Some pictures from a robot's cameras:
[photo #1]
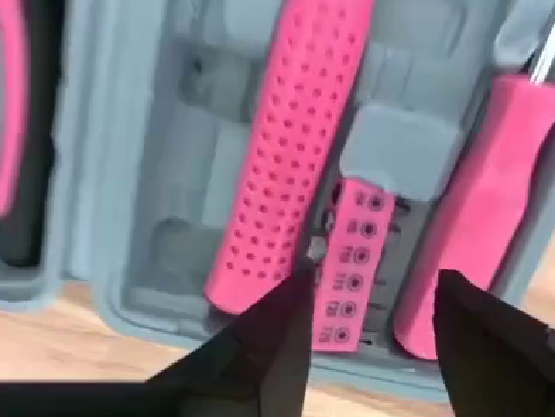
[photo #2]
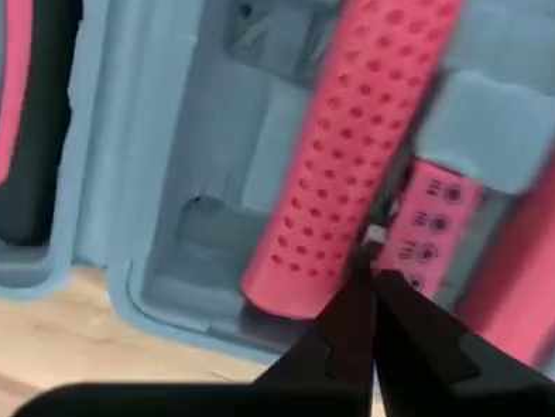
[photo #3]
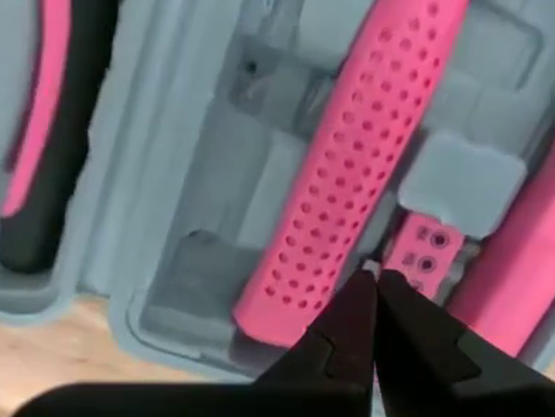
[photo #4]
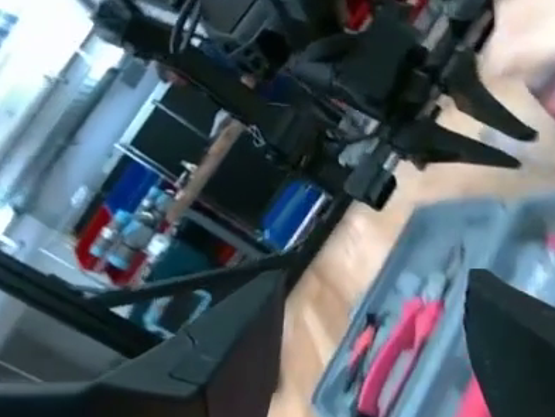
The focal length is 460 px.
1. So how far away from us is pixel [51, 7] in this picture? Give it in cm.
307.5 cm.
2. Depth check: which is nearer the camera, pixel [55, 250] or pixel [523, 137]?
Pixel [523, 137].
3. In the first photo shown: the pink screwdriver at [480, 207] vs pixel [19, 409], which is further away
The pink screwdriver at [480, 207].
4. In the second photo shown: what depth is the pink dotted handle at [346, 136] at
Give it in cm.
9.9 cm.
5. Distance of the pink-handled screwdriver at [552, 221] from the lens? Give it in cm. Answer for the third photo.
11.2 cm.
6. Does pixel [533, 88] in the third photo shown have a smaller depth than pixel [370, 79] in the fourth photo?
Yep.
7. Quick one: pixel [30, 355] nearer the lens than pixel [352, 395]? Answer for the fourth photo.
Nope.
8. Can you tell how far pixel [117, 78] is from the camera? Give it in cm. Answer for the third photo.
10.1 cm.
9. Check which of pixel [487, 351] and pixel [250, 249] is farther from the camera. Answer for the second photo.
Pixel [250, 249].
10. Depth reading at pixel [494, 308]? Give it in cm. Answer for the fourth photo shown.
8.2 cm.
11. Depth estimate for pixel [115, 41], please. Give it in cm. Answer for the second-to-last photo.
10.0 cm.
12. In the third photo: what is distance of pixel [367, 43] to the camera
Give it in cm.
10.0 cm.
